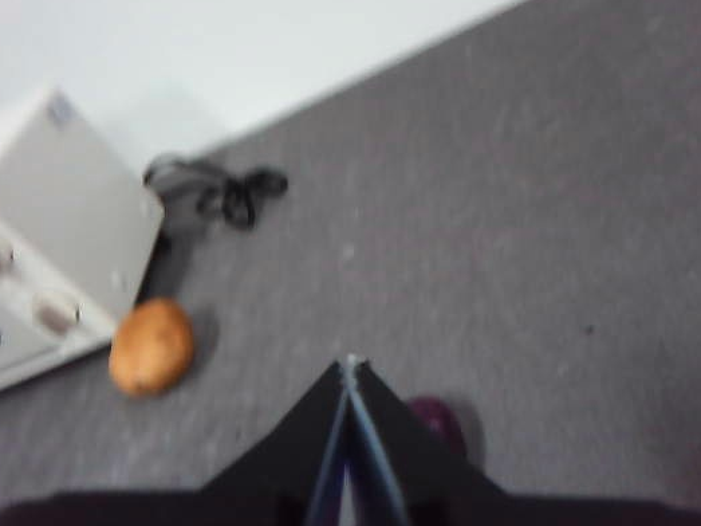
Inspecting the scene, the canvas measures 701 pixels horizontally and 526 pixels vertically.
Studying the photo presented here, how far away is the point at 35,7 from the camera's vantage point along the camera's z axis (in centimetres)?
73.7

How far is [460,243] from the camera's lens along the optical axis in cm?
46.9

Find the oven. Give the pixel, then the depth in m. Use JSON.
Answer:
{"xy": [23, 247], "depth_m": 0.479}

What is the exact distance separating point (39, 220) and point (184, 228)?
0.216 m

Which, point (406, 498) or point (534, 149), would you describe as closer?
point (406, 498)

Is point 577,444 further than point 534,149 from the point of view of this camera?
No

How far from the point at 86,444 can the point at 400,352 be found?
280 millimetres

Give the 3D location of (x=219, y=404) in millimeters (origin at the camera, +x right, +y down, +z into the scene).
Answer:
(-101, 109, 466)

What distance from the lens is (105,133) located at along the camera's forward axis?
0.844 metres

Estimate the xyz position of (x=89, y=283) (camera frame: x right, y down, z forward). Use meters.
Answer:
(-0.226, 0.018, 0.526)

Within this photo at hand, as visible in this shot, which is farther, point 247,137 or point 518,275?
point 247,137

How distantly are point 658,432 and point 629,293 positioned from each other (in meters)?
0.094

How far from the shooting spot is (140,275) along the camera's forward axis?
59.8 cm

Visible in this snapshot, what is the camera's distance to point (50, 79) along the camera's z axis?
2.604 ft

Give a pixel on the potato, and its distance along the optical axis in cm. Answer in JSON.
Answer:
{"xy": [153, 348], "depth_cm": 47.3}

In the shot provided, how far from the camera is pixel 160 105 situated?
0.822 m

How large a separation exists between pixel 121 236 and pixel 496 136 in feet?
1.219

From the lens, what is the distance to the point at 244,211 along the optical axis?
0.659 m

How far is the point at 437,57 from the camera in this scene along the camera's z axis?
0.731 metres
